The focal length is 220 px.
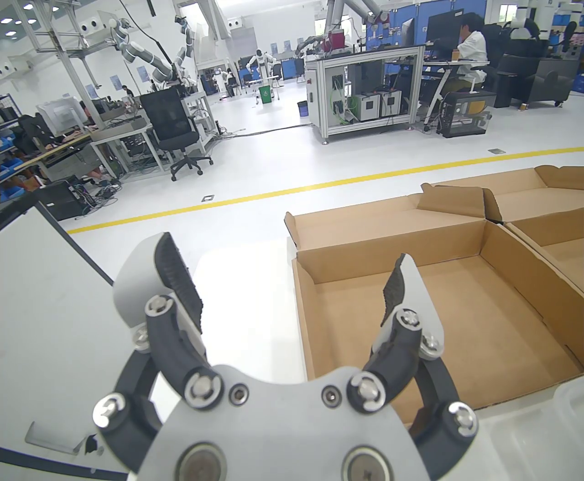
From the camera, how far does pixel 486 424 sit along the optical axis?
0.641 feet

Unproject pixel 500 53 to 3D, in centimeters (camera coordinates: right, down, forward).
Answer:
(300.8, -265.0, 260.6)

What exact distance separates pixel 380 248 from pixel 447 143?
112.57 inches

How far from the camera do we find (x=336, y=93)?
8.904 feet

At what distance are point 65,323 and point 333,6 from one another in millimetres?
3926

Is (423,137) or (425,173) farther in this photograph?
(423,137)

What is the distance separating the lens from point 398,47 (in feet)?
8.068

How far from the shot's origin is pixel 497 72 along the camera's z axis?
2803 millimetres

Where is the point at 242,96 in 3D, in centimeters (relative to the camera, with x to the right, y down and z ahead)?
(-117.5, -406.7, 587.4)

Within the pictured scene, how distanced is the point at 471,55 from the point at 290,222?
12.083ft

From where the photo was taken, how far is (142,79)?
12.719ft

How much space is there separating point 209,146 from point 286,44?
3.599 metres

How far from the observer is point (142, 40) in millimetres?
3042

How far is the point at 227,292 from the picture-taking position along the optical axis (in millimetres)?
400

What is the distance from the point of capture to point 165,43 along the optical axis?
341.4 cm

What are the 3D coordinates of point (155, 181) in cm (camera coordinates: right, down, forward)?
(-181.4, -87.5, 300.9)

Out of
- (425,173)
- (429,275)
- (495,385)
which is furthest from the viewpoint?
(425,173)

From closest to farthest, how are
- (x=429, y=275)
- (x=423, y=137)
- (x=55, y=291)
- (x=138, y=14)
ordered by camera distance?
(x=429, y=275) < (x=55, y=291) < (x=423, y=137) < (x=138, y=14)

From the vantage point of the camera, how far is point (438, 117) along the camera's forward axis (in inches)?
100.54

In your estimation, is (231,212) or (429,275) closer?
(429,275)

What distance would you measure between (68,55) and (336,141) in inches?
179.68

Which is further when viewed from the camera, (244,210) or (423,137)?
(423,137)

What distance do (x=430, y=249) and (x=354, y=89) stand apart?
3.475 metres
